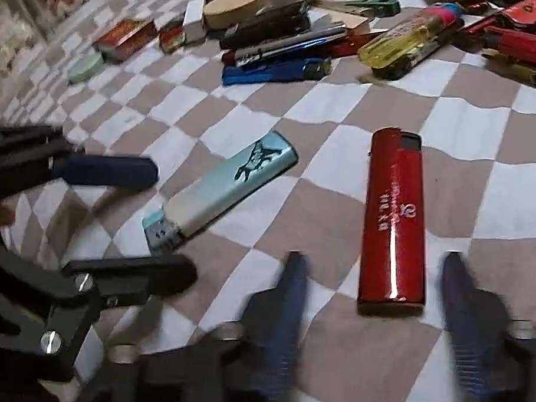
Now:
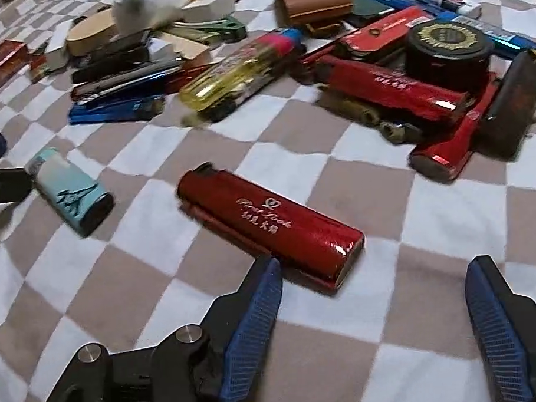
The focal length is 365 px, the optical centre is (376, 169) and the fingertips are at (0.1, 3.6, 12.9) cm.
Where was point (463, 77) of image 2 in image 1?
out of view
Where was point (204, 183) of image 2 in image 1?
[406, 140]
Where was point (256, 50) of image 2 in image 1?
[425, 19]
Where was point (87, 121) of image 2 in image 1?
[246, 81]
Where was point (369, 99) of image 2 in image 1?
out of view
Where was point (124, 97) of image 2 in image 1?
[286, 60]
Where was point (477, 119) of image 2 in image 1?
out of view
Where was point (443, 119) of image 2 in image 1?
out of view
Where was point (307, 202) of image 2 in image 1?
[500, 144]
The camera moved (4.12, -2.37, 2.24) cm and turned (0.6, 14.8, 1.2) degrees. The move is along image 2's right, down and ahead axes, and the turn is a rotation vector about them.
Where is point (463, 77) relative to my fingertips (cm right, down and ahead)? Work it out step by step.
Same point in image 1: out of view, so can't triangulate
Depth by eye ≈ 17.6 cm
Right of the camera ≈ 4.4 cm
Down from the camera ≈ -4.6 cm
Offset = (right, down, depth) − fingertips = (4.4, -4.6, 17.6) − (0.1, 3.6, 12.9) = (4.3, -8.2, 4.7) cm
Between the fingers? no
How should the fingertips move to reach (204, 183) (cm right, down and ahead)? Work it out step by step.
Same point in image 1: (406, 140)
Lens distortion: too large to triangulate
Depth by eye ≈ 13.5 cm
Right of the camera ≈ -6.9 cm
Down from the camera ≈ 0.6 cm
Offset = (right, down, depth) − fingertips = (-6.9, 0.6, 13.5) − (0.1, 3.6, 12.9) = (-7.0, -3.0, 0.6) cm
Between the fingers? no
